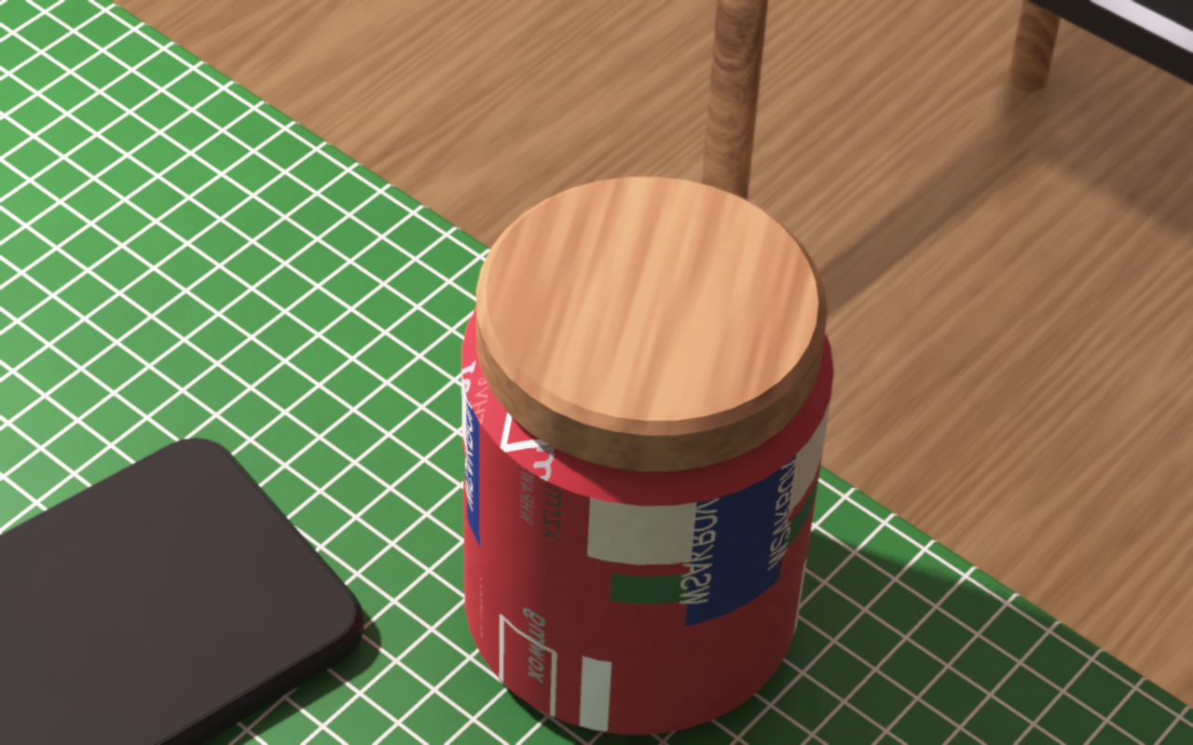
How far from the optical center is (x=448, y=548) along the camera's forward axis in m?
0.618

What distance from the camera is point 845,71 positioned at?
1.888 m

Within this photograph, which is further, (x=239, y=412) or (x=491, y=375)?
(x=239, y=412)

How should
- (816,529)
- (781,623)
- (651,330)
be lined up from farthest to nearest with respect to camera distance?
(816,529), (781,623), (651,330)

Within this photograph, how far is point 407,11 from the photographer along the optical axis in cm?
191.6

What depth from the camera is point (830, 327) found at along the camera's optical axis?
1725 mm

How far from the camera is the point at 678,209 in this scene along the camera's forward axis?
54.3 centimetres

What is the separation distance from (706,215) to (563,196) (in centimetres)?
3.0

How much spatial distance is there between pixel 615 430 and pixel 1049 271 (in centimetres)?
129.5

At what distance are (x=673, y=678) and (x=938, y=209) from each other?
126.6 cm

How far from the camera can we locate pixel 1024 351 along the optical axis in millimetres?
1716

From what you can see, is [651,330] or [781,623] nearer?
[651,330]

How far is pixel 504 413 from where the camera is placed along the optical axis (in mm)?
527

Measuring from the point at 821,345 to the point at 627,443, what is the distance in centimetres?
4.6

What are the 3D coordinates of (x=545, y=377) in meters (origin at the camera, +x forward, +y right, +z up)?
(0.512, -0.010, -0.001)

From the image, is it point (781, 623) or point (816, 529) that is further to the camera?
point (816, 529)

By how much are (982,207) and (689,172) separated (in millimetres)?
202

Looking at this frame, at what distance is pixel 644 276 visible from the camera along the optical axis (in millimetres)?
531

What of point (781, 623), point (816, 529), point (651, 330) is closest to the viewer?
point (651, 330)

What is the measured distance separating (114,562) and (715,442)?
164 mm

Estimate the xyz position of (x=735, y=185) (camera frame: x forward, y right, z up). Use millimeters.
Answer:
(1536, 81, 109)

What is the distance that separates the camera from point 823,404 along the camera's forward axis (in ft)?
1.755

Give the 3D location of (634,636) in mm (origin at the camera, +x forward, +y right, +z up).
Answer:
(551, 8, -55)
